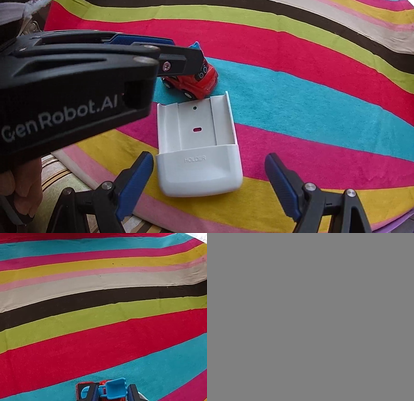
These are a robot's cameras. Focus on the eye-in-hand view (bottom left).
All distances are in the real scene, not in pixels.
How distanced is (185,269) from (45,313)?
0.426 meters

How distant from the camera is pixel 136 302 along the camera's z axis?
0.272 meters

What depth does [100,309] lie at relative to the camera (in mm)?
245

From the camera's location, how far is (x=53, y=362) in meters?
0.172

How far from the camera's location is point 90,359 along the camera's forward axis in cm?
18.1

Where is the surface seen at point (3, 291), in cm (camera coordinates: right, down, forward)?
(-21.0, -6.9, 24.6)

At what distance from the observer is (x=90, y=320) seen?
22.6cm

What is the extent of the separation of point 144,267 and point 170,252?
0.161 meters

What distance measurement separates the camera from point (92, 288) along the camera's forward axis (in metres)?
0.284

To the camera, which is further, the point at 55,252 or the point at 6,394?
the point at 55,252

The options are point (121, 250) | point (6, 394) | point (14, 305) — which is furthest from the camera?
point (121, 250)

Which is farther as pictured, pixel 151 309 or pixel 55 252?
pixel 55 252

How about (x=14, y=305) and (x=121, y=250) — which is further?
(x=121, y=250)

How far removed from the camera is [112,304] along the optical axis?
10.17 inches

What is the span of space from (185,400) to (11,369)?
0.828 ft

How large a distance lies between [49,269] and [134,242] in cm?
29.0

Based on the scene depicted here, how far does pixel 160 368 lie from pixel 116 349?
0.234ft

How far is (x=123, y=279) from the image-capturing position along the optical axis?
32.2 centimetres

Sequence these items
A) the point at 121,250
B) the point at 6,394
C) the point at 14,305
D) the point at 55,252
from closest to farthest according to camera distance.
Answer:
1. the point at 6,394
2. the point at 14,305
3. the point at 55,252
4. the point at 121,250

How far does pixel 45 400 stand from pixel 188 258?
1.776 ft

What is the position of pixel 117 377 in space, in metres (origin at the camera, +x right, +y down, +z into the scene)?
(0.018, 0.076, 0.168)

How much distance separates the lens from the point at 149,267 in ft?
1.245

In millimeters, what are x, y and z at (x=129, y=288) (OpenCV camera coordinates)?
(55, -62, 300)
